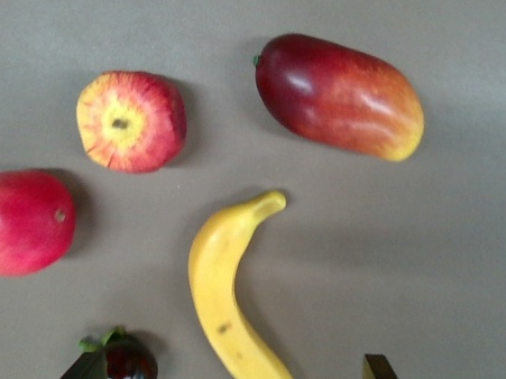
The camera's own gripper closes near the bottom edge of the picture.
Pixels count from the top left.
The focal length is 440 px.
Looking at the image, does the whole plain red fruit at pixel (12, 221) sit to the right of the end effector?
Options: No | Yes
No
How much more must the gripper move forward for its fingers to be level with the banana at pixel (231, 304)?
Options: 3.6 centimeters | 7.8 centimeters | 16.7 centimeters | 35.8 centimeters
16.7 centimeters
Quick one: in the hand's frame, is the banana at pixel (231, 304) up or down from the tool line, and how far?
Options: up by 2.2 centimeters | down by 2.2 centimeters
down by 2.2 centimeters
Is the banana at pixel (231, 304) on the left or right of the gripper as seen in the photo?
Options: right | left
left
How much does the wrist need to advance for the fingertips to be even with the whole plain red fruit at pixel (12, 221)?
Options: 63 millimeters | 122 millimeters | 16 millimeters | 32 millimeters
122 millimeters
